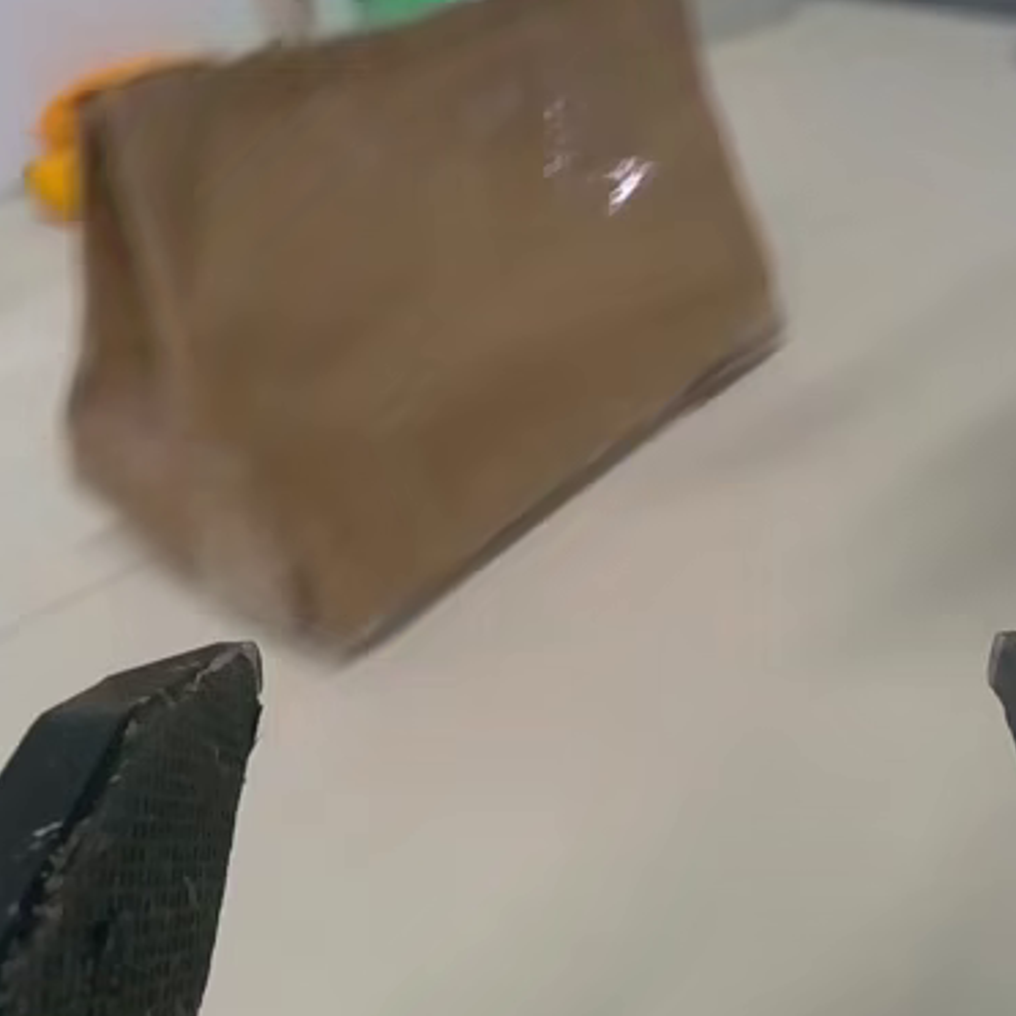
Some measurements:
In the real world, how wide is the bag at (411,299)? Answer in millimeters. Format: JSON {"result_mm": 141}
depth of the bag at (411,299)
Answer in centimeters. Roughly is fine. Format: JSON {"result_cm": 28}
